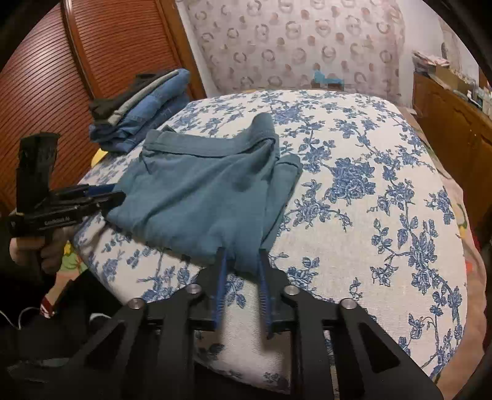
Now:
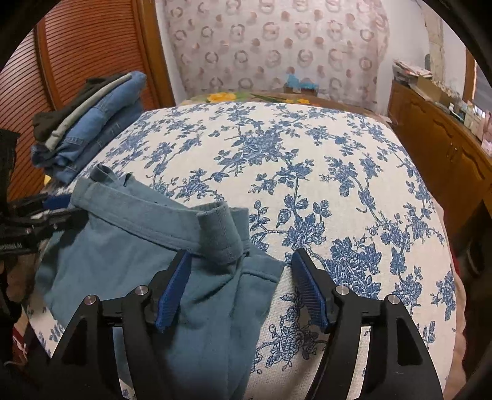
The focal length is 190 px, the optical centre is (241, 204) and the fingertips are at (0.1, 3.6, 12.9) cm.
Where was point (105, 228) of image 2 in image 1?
[175, 157]
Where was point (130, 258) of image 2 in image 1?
[197, 169]
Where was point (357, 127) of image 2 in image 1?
[362, 103]
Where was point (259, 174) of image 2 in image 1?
[286, 128]
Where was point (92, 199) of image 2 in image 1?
[163, 142]
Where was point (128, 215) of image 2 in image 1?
[195, 146]
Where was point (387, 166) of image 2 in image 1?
[384, 125]
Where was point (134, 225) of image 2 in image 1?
[200, 150]
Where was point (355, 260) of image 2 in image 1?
[354, 168]
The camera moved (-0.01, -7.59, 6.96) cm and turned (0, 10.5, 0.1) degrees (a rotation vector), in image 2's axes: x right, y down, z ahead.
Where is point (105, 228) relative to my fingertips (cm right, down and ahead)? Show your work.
Match in image 1: (175, 157)
Lens distortion: too large to triangulate
Depth ≈ 12.8 cm
Right of the camera ≈ -11.4 cm
Down from the camera ≈ 2.0 cm
Offset = (right, down, depth) - fingertips = (-11.4, 2.0, 12.8) - (0.1, 3.6, 12.9) = (-11.5, -1.6, -0.1) cm
Between the fingers? no
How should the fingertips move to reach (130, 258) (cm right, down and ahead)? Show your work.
Match in image 1: (197, 169)
Lens distortion: too large to triangulate
Depth ≈ 11.6 cm
Right of the camera ≈ -8.0 cm
Down from the camera ≈ 3.9 cm
Offset = (right, down, depth) - fingertips = (-8.0, 3.9, 11.6) - (0.1, 3.6, 12.9) = (-8.1, 0.3, -1.3) cm
Between the fingers? no
